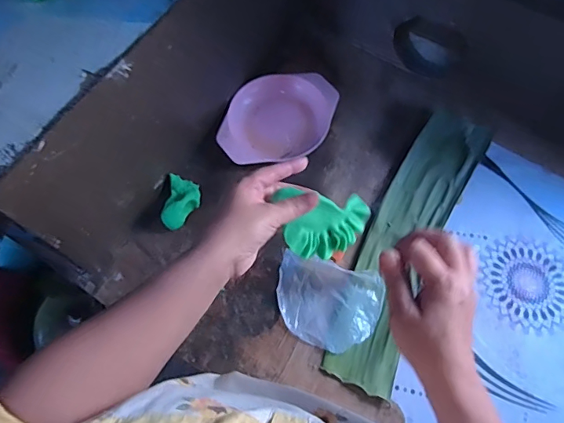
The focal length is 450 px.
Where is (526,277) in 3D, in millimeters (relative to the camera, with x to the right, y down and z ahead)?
(326, 88, 589)

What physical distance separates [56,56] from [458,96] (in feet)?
1.78

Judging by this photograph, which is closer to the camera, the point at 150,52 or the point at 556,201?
the point at 150,52

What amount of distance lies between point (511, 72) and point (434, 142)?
0.533 feet

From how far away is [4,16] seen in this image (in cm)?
47.5

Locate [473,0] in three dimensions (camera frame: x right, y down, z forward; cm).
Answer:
(28.7, -31.6, 65.5)

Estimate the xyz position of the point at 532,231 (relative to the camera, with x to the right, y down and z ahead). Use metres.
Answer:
(0.349, 0.028, 0.615)

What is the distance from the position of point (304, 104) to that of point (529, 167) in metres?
0.34

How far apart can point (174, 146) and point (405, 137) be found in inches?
13.19

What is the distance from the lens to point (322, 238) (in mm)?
448

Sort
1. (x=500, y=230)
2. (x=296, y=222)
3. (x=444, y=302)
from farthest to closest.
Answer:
(x=500, y=230) > (x=296, y=222) > (x=444, y=302)

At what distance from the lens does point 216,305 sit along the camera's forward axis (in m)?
0.58

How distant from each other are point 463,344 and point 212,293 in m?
0.20

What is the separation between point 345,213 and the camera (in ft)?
1.47

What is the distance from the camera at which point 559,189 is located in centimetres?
64.1

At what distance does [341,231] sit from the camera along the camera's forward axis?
453 mm

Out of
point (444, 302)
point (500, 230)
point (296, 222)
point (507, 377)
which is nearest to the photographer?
point (444, 302)

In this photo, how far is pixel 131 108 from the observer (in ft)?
1.62

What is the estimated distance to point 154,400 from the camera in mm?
319

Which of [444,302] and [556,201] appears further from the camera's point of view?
[556,201]

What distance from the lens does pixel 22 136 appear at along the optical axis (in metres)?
0.41

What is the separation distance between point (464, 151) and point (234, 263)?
43.5 cm
